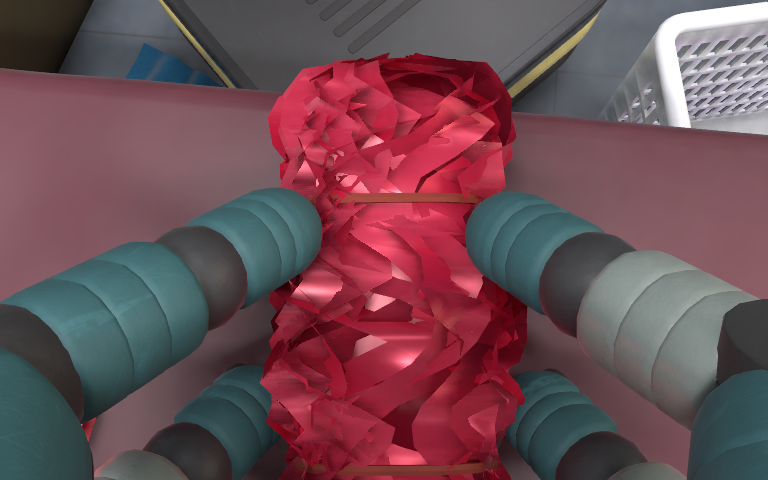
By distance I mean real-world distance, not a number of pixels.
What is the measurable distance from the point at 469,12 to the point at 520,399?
0.614 metres

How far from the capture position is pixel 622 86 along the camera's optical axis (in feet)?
2.416

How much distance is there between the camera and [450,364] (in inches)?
4.57

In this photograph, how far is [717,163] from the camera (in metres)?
0.160

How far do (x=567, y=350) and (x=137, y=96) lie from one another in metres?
0.116

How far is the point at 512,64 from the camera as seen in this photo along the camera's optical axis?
2.214ft

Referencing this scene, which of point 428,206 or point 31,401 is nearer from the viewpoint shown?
point 31,401

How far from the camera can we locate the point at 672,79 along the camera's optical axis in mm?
596

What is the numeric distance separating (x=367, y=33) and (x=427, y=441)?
1.990ft

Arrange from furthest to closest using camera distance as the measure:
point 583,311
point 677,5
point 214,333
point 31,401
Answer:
point 677,5 → point 214,333 → point 583,311 → point 31,401

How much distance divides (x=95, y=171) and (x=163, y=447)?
76 millimetres

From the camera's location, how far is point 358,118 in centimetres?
12.1

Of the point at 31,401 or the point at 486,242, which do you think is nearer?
the point at 31,401

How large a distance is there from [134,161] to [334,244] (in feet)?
0.219

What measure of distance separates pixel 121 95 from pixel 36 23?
2.649ft

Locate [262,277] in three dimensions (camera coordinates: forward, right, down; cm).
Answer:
(10.3, -1.8, 0.6)

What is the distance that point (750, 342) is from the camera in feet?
0.238

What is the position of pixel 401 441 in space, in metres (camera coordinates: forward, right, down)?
(0.120, 0.003, 0.035)

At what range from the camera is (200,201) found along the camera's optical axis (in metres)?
0.159

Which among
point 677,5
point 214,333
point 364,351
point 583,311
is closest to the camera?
point 583,311

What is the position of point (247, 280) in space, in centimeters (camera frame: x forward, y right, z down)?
(10.2, -2.0, 0.6)

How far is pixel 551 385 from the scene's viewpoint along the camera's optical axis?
127mm
